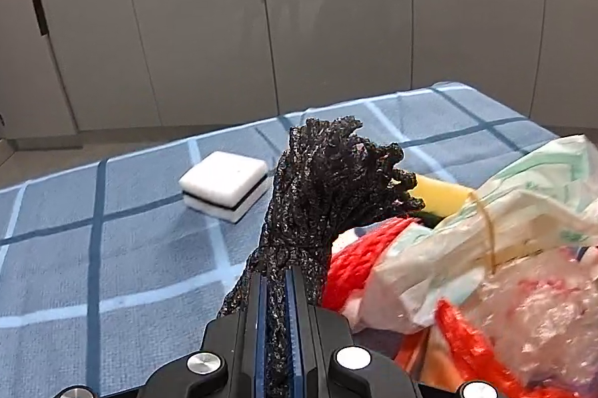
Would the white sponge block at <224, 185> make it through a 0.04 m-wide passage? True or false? False
